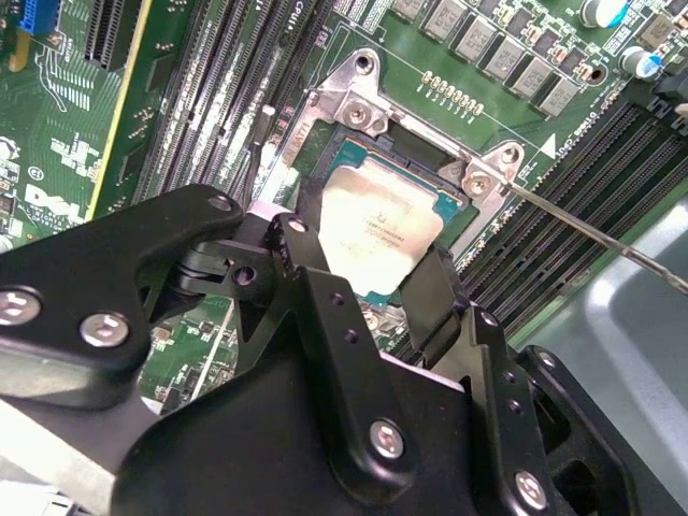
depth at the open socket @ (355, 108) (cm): 13
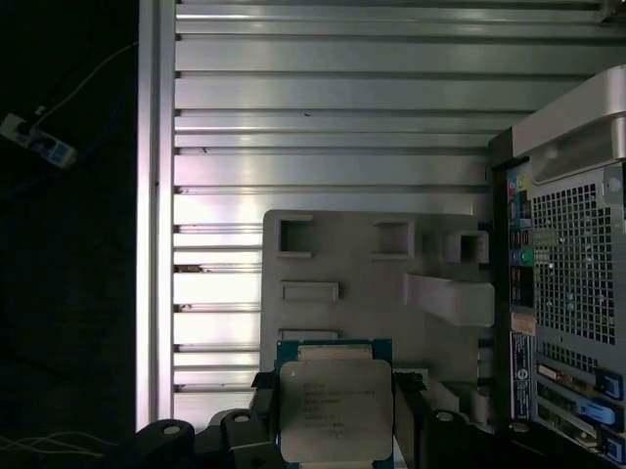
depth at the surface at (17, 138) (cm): 114
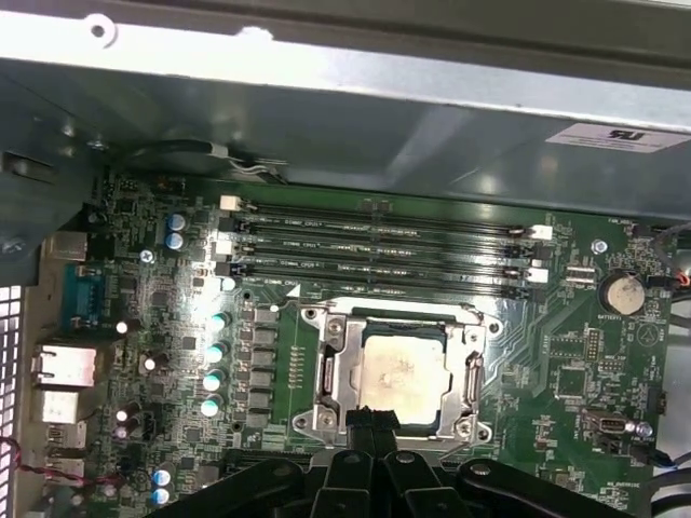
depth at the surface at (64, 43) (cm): 6
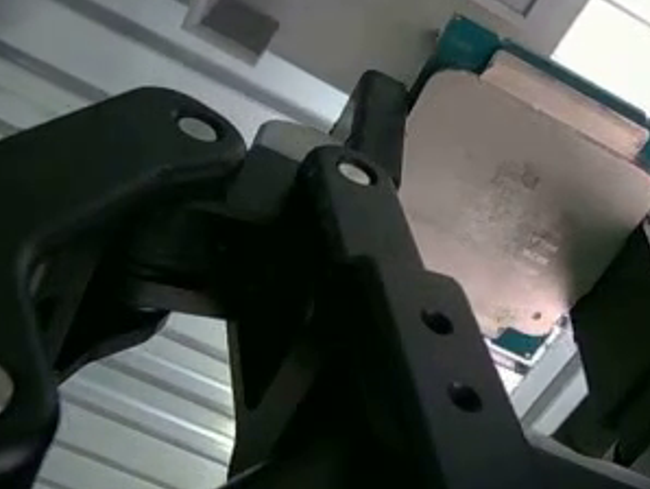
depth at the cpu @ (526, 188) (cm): 14
